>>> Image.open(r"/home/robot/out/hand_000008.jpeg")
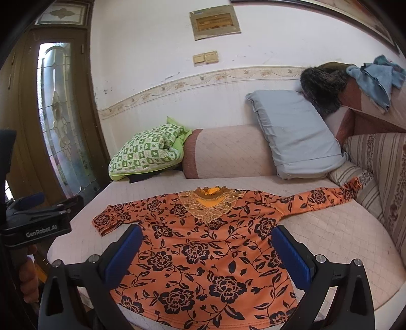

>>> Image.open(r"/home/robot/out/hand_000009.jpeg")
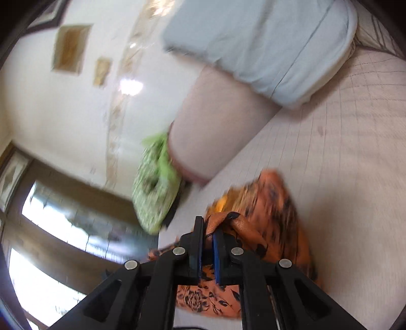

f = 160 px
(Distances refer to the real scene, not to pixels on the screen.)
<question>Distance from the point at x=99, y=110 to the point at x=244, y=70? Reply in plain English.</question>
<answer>approx 88.5cm</answer>
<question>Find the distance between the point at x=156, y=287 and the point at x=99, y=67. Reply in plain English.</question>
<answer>Somewhere around 92.0cm.</answer>
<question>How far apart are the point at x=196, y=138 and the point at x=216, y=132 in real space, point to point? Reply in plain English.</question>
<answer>roughly 8.0cm</answer>
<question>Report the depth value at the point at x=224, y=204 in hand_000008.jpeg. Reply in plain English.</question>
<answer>I'd estimate 57.2cm.</answer>
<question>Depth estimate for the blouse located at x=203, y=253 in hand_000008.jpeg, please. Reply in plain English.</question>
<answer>About 37.7cm.</answer>
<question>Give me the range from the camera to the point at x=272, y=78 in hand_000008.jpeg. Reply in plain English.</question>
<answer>The camera is 79.7cm from the point at x=272, y=78 in hand_000008.jpeg.</answer>
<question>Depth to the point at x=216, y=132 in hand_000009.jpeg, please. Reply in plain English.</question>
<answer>About 45.4cm from the camera.</answer>
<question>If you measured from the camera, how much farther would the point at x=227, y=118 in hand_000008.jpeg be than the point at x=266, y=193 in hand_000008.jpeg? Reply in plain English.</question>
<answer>Around 42.7cm, I think.</answer>
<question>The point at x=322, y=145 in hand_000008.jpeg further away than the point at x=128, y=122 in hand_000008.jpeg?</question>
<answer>No.</answer>
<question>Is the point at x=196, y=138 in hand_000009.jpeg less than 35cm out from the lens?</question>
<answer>No.</answer>
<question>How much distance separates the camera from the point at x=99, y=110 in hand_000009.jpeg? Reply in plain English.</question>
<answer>71.7cm from the camera.</answer>
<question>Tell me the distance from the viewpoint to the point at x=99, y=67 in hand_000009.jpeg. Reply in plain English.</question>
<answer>Roughly 50.2cm.</answer>
